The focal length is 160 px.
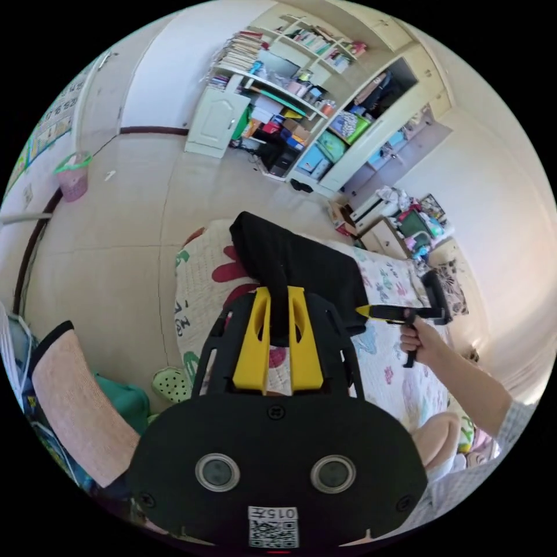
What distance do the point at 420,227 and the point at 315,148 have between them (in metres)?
1.67

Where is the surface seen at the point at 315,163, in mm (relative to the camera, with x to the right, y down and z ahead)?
(486, -1701, 1928)

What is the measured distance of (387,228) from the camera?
66.50 inches

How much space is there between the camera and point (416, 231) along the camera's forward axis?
1.56m

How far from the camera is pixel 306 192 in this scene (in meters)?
2.09

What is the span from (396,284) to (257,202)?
1.29m

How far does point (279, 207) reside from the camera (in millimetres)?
1537

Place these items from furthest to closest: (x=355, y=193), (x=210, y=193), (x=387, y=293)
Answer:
(x=355, y=193), (x=210, y=193), (x=387, y=293)

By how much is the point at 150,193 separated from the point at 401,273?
1.93m

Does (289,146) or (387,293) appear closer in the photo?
(387,293)

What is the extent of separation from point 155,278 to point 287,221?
1189mm

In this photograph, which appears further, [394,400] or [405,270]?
[405,270]

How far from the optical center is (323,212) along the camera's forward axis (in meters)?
2.04

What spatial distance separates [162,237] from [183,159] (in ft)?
3.58

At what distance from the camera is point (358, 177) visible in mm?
2345

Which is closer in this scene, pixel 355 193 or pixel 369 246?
pixel 369 246

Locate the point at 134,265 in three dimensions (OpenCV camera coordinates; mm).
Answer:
(-757, -95, 636)

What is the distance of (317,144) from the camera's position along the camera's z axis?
160.4cm

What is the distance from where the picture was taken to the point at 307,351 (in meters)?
0.07

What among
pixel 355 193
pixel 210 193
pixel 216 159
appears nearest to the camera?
pixel 210 193

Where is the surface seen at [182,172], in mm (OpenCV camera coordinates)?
(-880, -995, 1093)

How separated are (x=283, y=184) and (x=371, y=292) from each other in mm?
1860

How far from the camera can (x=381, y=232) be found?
1.76m
